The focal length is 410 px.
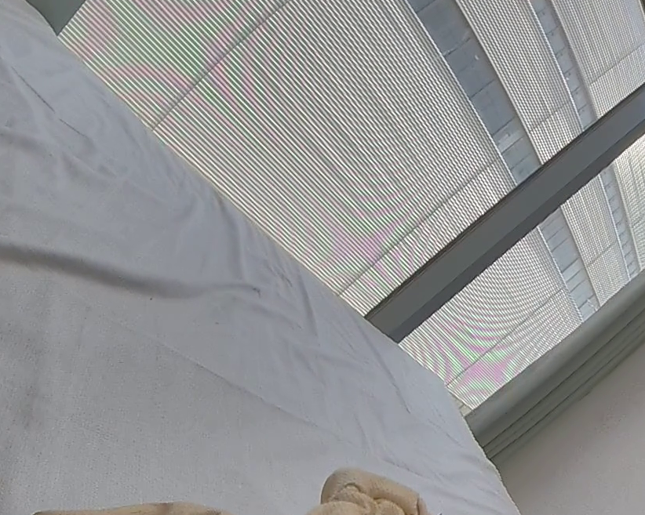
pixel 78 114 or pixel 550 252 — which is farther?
pixel 550 252

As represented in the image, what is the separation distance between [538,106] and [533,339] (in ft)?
3.458

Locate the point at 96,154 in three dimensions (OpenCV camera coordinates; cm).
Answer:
(-37.0, -17.1, 64.3)

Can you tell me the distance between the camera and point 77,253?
1.423 ft

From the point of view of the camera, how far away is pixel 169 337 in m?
0.464

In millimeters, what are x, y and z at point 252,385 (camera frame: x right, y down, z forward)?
(-96, 164, 523)

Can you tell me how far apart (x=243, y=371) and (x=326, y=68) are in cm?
90.8

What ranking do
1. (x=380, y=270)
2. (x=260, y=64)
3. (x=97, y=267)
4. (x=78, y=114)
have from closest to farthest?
(x=97, y=267) → (x=78, y=114) → (x=260, y=64) → (x=380, y=270)

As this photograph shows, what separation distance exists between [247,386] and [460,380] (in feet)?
4.755

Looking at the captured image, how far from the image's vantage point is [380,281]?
149.2 cm

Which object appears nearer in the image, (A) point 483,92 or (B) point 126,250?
(B) point 126,250

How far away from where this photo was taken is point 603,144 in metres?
1.280

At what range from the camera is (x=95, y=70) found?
38.26 inches

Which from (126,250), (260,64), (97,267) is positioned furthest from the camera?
(260,64)

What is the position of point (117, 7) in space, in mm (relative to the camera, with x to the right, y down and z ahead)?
(-531, -623, 925)

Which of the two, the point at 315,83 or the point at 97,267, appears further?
the point at 315,83

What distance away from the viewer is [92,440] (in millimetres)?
286

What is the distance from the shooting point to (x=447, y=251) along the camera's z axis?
58.13 inches

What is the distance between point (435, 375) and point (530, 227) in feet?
2.258

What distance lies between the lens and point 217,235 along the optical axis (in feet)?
2.720

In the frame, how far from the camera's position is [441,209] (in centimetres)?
141.5

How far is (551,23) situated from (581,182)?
581 millimetres

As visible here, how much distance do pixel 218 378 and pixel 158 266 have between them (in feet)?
0.596
